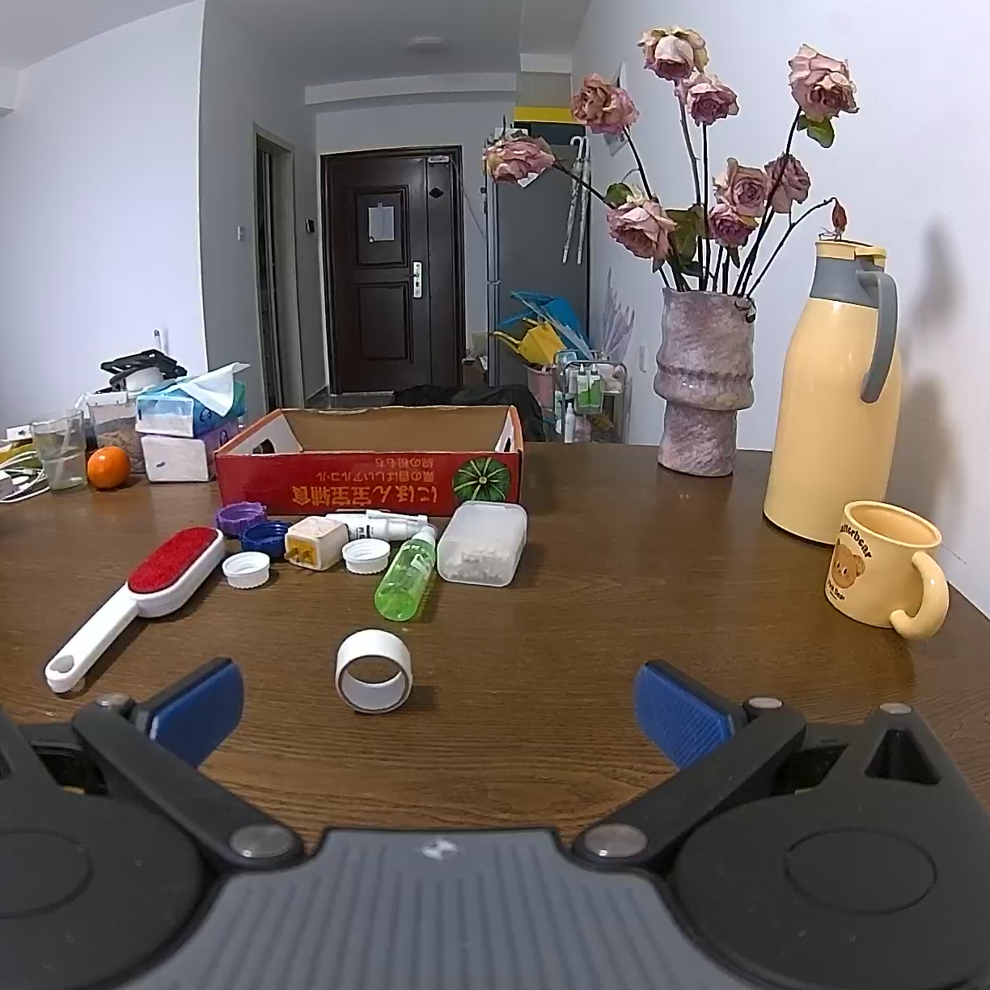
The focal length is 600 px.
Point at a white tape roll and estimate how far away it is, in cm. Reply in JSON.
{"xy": [387, 695], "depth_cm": 35.2}
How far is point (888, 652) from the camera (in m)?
0.373
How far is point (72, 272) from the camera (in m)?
2.699
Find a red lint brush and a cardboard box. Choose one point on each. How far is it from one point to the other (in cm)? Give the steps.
Red lint brush: pixel (162, 582), depth ≈ 45.0 cm
Cardboard box: pixel (405, 459), depth ≈ 61.1 cm
Offset across the image ≈ 22.0 cm
Depth offset = 61.1 − 45.0 = 16.1 cm
Straight-line distance = √(offset across the image² + depth offset²) = √(22.0² + 16.1²) = 27.3 cm
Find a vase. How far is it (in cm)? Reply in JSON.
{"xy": [706, 349], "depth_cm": 68.0}
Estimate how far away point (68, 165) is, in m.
2.453
